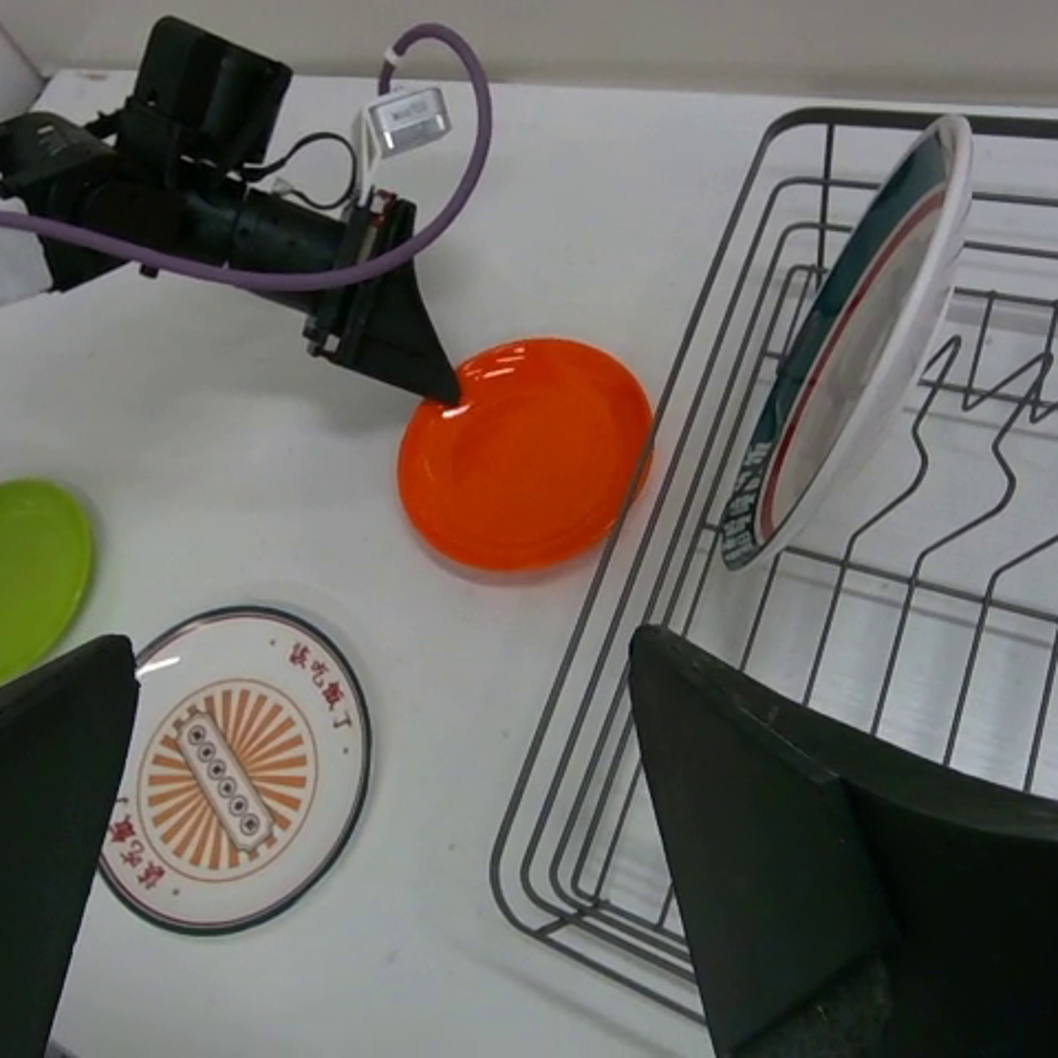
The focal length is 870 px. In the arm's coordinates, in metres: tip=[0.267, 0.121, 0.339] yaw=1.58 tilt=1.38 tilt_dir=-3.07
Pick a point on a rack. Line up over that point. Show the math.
Rack: at (940, 607)
Where the gripper would land: (595, 874)
Offset right in the picture ~ 0.178 m
Offset up in the picture ~ 0.111 m
Picture right, in the arm's axes = (cos(yaw), sin(yaw)) = (cos(1.58), sin(1.58)) = (-0.009, 1.000)
Picture up, in the arm's axes = (-sin(yaw), cos(yaw)) = (-1.000, -0.009)
Move = offset right * picture right + offset up * picture up = 0.178 * (-0.009, 1.000) + 0.111 * (-1.000, -0.009) = (-0.113, 0.177) m
Goal = tip + move = (0.267, 0.121) + (-0.113, 0.177) = (0.154, 0.298) m
Length of the move = sqrt((-0.113)**2 + 0.177**2) = 0.210 m
Lined up already (within 0.02 m)? 0.210 >= 0.02, so no
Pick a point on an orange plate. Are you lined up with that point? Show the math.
Orange plate: at (512, 474)
Where the gripper would land: (595, 874)
Offset right in the picture ~ -0.023 m
Offset up in the picture ~ 0.219 m
Picture right, in the arm's axes = (cos(yaw), sin(yaw)) = (cos(1.58), sin(1.58)) = (-0.009, 1.000)
Picture up, in the arm's axes = (-sin(yaw), cos(yaw)) = (-1.000, -0.009)
Move = offset right * picture right + offset up * picture up = -0.023 * (-0.009, 1.000) + 0.219 * (-1.000, -0.009) = (-0.219, -0.025) m
Goal = tip + move = (0.267, 0.121) + (-0.219, -0.025) = (0.048, 0.096) m
Length of the move = sqrt((-0.219)**2 + (-0.025)**2) = 0.220 m
Lined up (within 0.02 m)? 0.220 >= 0.02, so no
